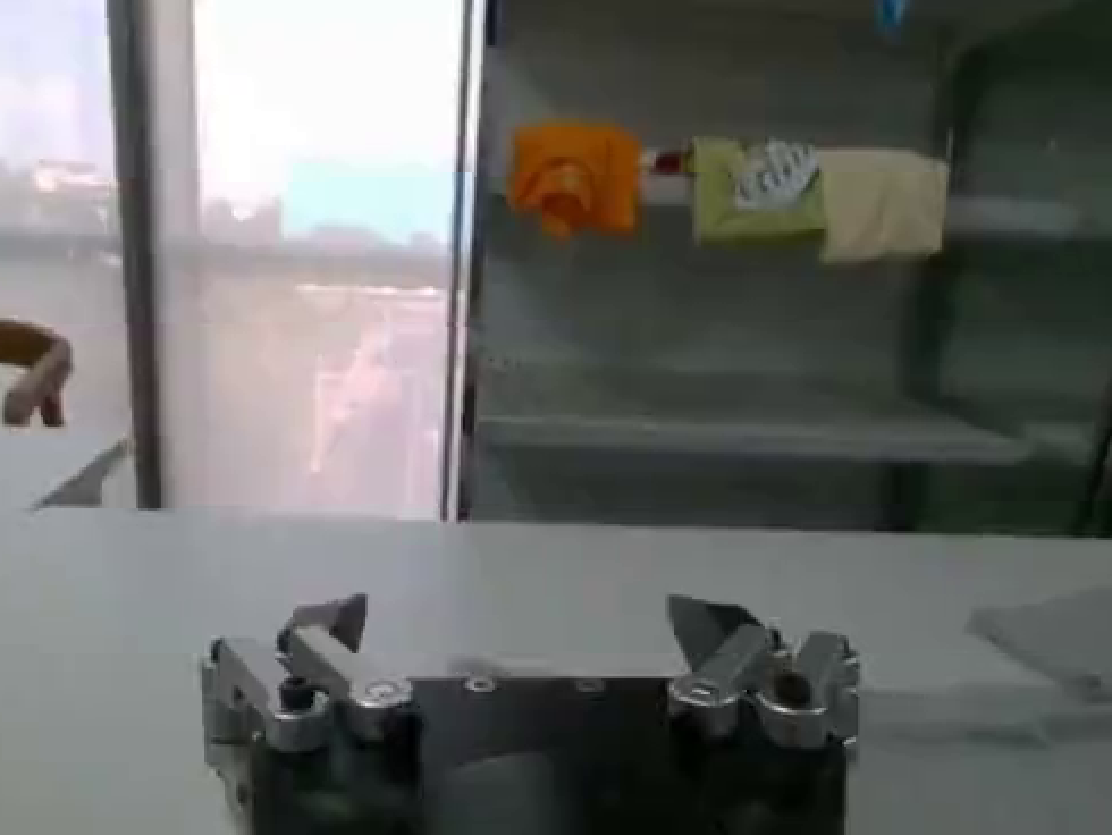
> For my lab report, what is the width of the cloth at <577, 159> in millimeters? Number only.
181
